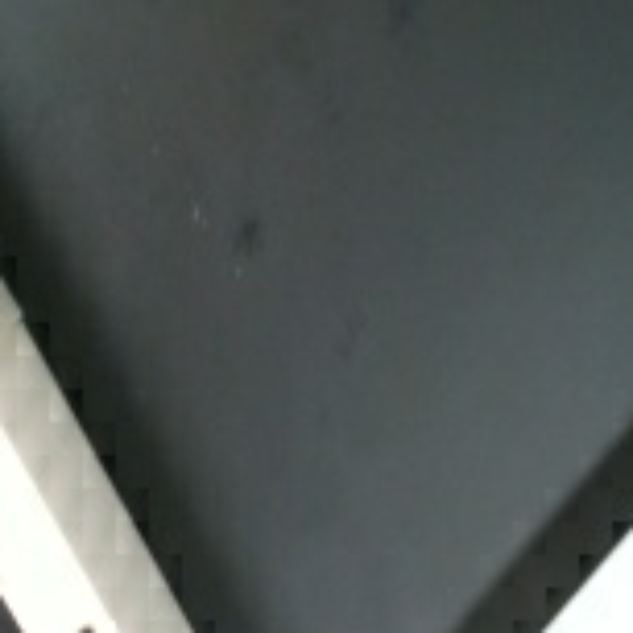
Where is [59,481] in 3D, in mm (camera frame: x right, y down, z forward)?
(-73, 27, 192)

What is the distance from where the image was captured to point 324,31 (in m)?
0.19

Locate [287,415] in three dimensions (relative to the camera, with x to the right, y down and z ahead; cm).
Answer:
(-0.9, 1.8, 20.8)

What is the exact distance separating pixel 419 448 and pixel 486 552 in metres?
0.03

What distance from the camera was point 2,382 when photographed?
18.7 cm

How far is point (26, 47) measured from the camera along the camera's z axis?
0.633 ft

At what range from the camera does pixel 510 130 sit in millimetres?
193

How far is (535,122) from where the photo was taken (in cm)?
19.3

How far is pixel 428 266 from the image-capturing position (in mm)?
200

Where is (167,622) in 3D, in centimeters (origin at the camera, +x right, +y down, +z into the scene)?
(-4.7, 5.4, 20.8)

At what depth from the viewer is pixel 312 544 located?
21.5 cm

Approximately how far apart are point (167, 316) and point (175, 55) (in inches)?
1.74

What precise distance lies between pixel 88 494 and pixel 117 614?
2.3 cm

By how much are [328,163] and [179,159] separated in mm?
44

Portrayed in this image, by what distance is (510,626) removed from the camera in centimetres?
21.8

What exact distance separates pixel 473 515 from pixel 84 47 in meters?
0.14

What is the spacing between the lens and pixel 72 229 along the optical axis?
201mm

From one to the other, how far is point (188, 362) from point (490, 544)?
104 millimetres
